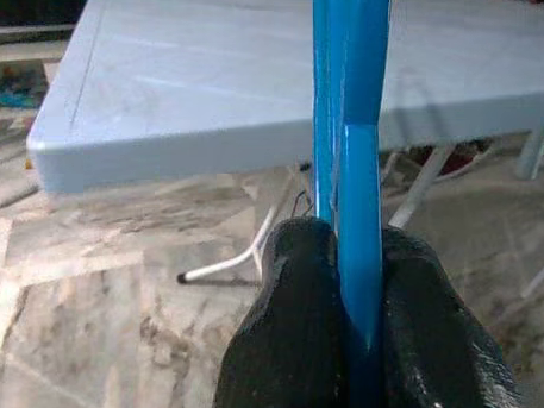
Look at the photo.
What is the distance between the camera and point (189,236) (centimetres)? About 143.0 centimetres.
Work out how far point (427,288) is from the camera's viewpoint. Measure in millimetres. About 65 millimetres.
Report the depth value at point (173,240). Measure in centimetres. About 141.5 centimetres.
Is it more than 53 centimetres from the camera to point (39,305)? Yes.
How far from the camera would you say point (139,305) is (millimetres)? About 1203 millimetres.
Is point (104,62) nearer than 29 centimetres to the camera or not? No.
